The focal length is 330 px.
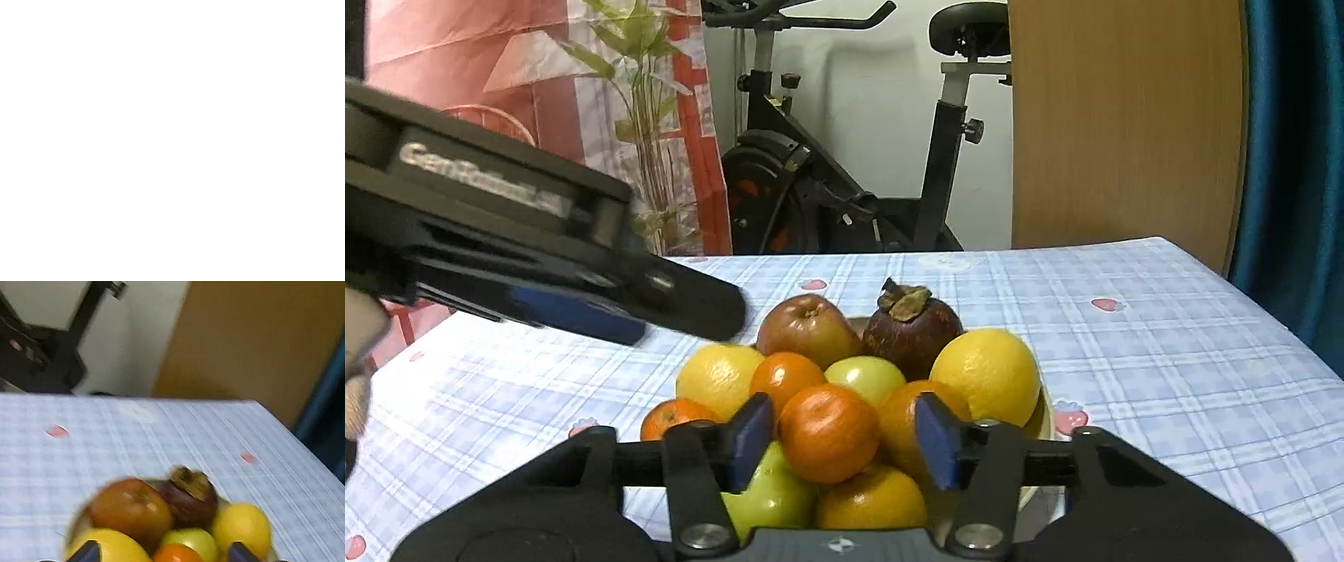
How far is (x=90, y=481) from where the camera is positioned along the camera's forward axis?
0.330 meters

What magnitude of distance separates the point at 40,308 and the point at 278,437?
1.053m

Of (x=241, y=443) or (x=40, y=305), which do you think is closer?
(x=241, y=443)

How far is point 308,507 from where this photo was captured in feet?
1.354

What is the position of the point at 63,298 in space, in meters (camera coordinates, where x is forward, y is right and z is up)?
(1.173, -0.408, 0.480)

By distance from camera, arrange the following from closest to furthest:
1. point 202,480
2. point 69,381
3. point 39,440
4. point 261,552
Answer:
point 261,552
point 202,480
point 39,440
point 69,381

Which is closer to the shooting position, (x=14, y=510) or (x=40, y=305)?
(x=14, y=510)

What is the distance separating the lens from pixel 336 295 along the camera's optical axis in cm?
55.6

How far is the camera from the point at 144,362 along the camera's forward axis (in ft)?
4.255

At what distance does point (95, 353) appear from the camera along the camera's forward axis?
1272mm

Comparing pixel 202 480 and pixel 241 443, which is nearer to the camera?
pixel 202 480

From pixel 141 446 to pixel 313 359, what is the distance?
16.45 inches

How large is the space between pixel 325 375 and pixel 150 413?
383 mm

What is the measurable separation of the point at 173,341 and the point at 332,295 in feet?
1.067

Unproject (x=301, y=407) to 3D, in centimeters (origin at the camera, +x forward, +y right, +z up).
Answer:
(67.9, 27.6, 3.7)

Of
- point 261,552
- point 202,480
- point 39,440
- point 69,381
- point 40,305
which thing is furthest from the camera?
point 40,305

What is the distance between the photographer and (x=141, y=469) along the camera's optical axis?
0.374 m

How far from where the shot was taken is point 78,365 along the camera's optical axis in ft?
3.445

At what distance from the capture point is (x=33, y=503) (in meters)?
0.280

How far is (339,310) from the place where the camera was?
0.569m

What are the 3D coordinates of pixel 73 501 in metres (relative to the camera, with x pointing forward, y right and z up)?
(0.300, -0.094, -0.074)

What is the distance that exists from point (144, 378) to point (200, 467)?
0.957 meters

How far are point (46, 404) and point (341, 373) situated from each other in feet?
1.809
